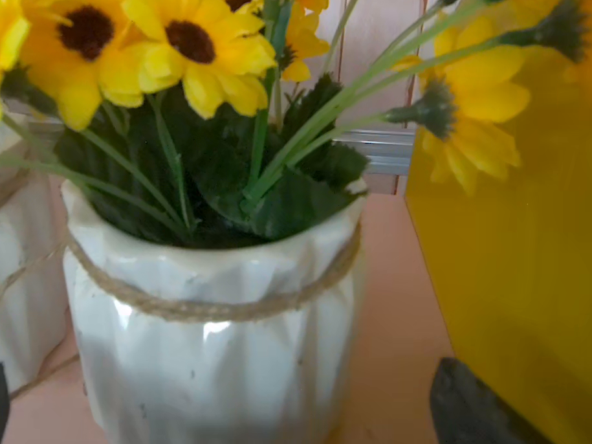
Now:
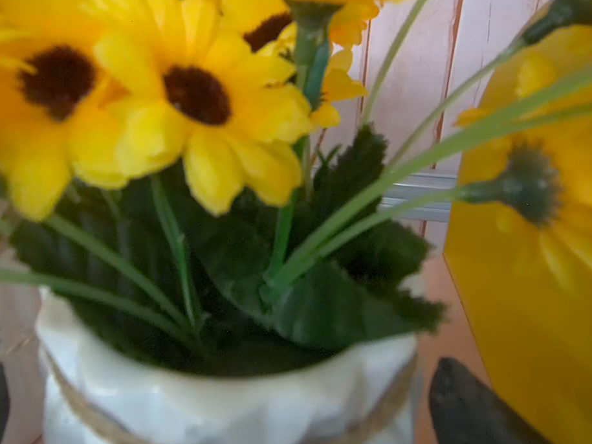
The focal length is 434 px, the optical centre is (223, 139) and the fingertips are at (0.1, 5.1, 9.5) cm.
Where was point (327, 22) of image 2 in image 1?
out of view
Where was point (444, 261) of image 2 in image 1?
[404, 202]
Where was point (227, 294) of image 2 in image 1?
[214, 206]
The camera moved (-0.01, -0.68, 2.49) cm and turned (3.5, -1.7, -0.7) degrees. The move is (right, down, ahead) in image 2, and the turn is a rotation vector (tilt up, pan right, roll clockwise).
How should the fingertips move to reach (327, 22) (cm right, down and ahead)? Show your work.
Same point in image 1: out of view, so can't triangulate
Depth by eye ≈ 7.8 cm
Right of the camera = (x - centre x) · depth / focal length = (327 - 223) · 7.8 / 434 = 1.9 cm
Down from the camera = (y - centre y) · depth / focal length = (22 - 139) · 7.8 / 434 = -2.1 cm
Offset = (right, down, depth) - fingertips = (1.9, -2.1, 7.8) - (0.1, 5.1, 9.5) = (1.8, -7.2, -1.7) cm
Between the fingers? no
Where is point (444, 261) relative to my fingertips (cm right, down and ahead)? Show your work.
Same point in image 1: (404, 202)
Lens distortion: small, but non-square pixels can throw off triangulation
Depth by eye ≈ 22.4 cm
Right of the camera ≈ 11.5 cm
Down from the camera ≈ 5.9 cm
Offset = (right, down, depth) - fingertips = (11.5, 5.9, 22.4) - (0.1, 5.1, 9.5) = (11.4, 0.8, 12.9) cm
Between the fingers? no
